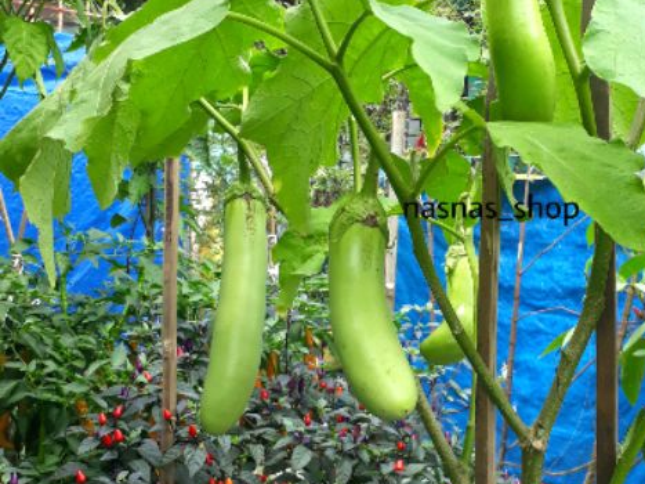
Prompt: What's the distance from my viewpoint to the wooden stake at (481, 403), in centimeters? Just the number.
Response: 112.6

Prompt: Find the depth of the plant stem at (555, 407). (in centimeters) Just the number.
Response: 106.7

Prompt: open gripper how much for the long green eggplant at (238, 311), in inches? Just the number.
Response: 1.5

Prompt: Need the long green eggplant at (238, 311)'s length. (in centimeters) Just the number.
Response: 19.9

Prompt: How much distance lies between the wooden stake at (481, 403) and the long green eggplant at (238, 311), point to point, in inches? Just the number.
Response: 8.4

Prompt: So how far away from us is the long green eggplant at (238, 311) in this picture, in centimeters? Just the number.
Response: 113.8

